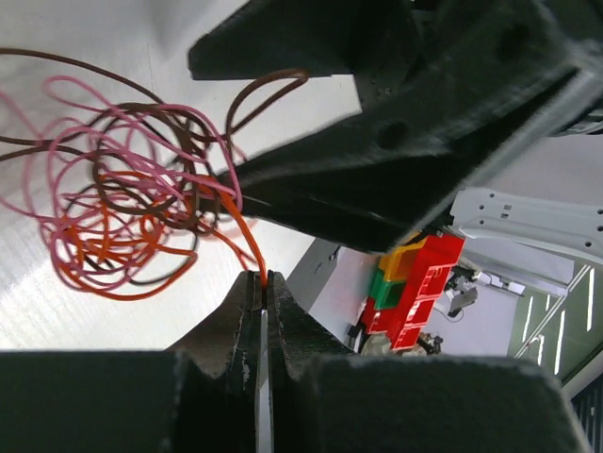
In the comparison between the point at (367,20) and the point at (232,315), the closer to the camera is the point at (232,315).
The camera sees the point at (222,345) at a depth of 3.1 in.
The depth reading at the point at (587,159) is 30.7 in.
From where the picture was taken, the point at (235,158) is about 10.6 in away.
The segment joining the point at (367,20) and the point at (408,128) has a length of 3.3 in.
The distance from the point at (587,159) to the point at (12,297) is 35.6 in.
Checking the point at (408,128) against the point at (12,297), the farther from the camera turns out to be the point at (12,297).
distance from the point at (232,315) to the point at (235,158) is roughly 7.3 in
